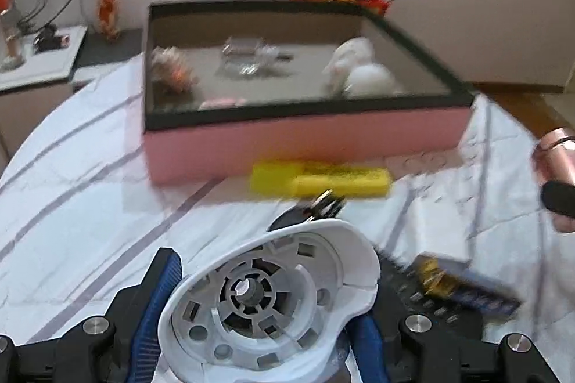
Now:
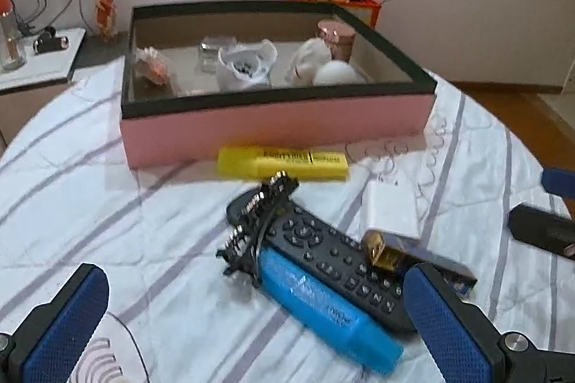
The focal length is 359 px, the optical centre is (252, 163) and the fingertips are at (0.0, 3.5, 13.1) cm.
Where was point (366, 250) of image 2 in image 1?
[418, 276]
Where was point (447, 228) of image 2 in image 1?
[489, 247]
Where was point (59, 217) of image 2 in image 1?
[76, 243]
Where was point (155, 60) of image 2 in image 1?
[176, 62]
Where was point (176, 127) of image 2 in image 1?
[205, 141]
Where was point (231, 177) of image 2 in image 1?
[267, 197]
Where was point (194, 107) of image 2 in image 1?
[225, 119]
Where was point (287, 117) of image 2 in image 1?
[327, 130]
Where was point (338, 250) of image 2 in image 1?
[392, 277]
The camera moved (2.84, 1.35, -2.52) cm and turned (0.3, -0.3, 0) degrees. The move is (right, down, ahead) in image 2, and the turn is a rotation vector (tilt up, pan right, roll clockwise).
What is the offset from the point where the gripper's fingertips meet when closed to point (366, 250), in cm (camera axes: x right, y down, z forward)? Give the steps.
Match in image 1: (418, 276)
Lens distortion: too large to triangulate
Depth ≈ 21.6 cm
Right of the camera ≈ 7.3 cm
Down from the camera ≈ 5.6 cm
From the fingertips = (right, down, depth) − fingertips = (7.3, 5.6, 21.6) − (0.0, 3.5, 13.1) = (7.3, 2.1, 8.5) cm
Would the fingertips close on that exact spot? no
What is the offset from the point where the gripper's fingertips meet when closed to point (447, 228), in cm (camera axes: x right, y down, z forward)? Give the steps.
Match in image 1: (489, 247)
Lens distortion: too large to triangulate
Depth ≈ 24.4 cm
Right of the camera ≈ 15.1 cm
Down from the camera ≈ 5.1 cm
From the fingertips = (right, down, depth) − fingertips = (15.1, 5.1, 24.4) − (0.0, 3.5, 13.1) = (15.1, 1.6, 11.3) cm
Would the fingertips close on that exact spot? no
